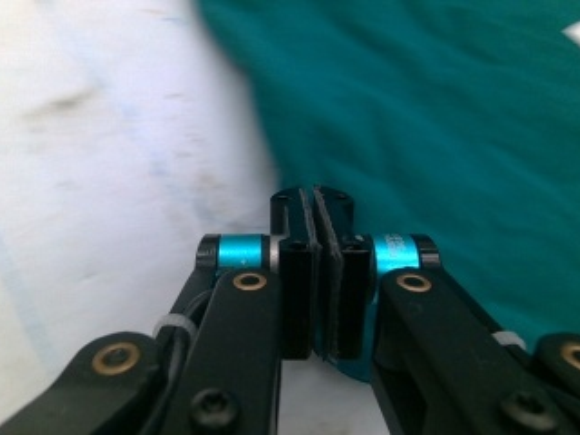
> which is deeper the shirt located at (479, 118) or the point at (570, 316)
The shirt located at (479, 118), I'd say.
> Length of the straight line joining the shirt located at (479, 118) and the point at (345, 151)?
My estimate is 5 cm.
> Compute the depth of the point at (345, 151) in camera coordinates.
12 cm from the camera.
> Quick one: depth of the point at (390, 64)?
Approximately 14 cm.
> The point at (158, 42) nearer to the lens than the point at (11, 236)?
No.
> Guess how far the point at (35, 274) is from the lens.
The point at (35, 274) sits about 11 cm away.
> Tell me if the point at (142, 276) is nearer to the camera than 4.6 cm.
No.
